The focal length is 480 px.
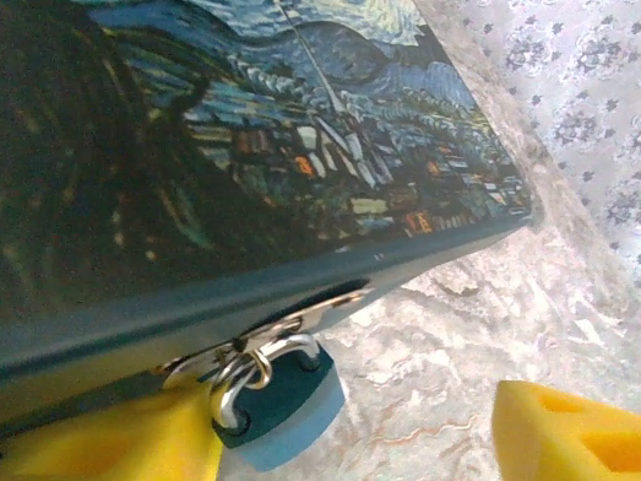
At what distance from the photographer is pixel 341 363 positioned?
0.508 ft

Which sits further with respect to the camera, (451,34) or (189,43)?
(451,34)

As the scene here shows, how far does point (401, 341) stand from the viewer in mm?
181

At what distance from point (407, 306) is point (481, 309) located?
6.1 centimetres

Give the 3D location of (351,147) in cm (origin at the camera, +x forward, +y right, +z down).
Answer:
(7.8, 0.5, -1.5)

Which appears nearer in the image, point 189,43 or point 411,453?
point 189,43

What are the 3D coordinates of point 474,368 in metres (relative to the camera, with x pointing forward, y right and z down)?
(0.205, 0.067, 0.055)

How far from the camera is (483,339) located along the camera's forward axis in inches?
8.78

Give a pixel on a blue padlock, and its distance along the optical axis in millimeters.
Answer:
(283, 398), 87 millimeters

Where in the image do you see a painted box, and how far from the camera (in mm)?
(197, 114), 61 mm

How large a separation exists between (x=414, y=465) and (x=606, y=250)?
0.435m

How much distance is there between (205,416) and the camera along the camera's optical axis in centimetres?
8.7

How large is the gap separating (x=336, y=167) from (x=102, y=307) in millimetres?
40

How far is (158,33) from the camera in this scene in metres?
0.063

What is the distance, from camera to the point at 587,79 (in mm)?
553

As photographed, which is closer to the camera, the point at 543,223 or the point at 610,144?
the point at 543,223

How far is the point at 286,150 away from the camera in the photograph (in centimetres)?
6.9

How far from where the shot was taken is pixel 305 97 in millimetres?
76
